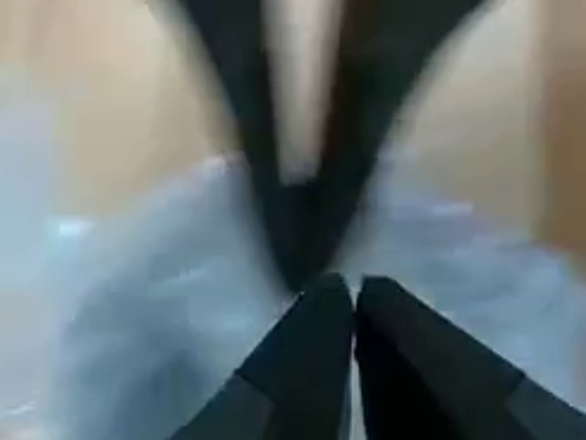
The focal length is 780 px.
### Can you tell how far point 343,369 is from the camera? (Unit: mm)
Looks like 77 mm.

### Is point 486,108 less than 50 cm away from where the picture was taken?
yep

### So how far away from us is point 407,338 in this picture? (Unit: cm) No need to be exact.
Point 407,338 sits about 8 cm away.

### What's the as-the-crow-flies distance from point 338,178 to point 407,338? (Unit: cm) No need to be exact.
Around 5 cm.

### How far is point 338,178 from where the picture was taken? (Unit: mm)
I'd estimate 133 mm.

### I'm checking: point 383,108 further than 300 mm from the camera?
nope

